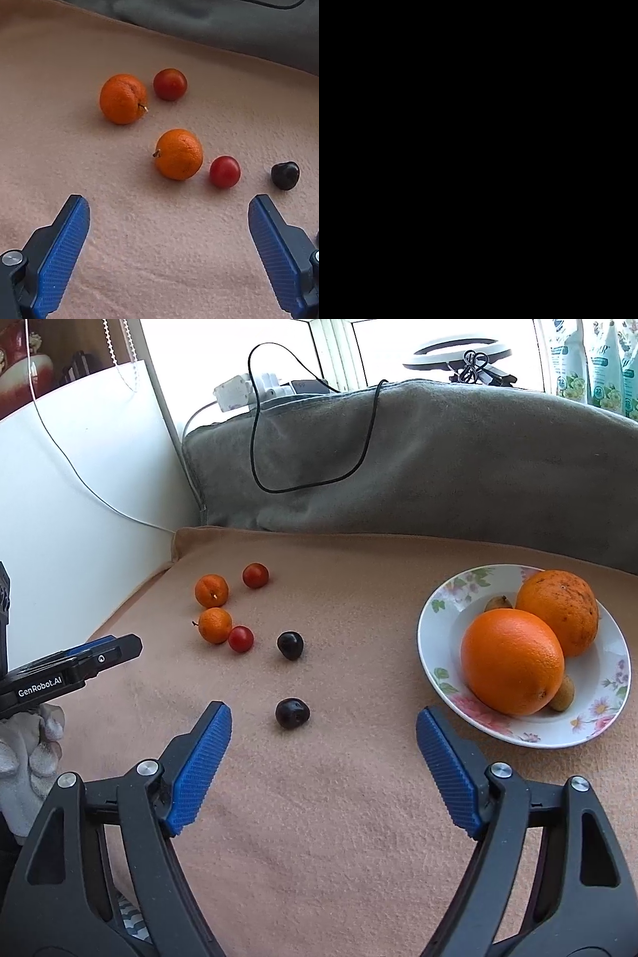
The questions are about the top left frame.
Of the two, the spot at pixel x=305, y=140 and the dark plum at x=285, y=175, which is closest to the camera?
The dark plum at x=285, y=175.

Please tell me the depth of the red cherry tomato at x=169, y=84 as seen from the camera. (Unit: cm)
25.8 cm.

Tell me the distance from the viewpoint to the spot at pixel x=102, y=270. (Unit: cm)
15.8 cm.

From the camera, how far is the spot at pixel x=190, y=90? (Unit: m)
0.291 m.

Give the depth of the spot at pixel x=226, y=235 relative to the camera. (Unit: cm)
19.5 cm.

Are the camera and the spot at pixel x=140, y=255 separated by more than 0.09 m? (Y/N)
Y.

